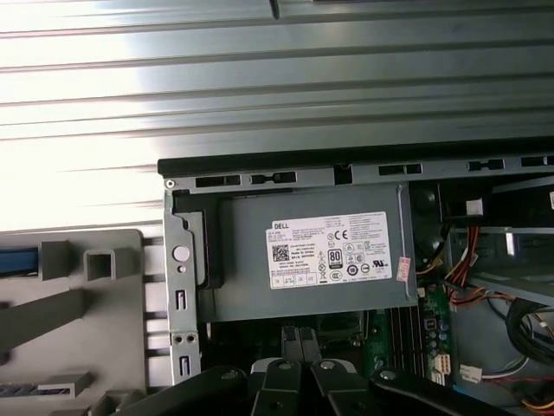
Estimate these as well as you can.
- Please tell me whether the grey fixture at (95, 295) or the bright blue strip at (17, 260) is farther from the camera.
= grey fixture
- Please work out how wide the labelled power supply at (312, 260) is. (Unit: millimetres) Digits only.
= 88
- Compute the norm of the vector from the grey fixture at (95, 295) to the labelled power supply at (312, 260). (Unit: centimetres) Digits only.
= 26.5
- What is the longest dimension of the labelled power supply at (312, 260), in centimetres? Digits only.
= 13.6
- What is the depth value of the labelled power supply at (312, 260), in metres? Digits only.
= 0.216
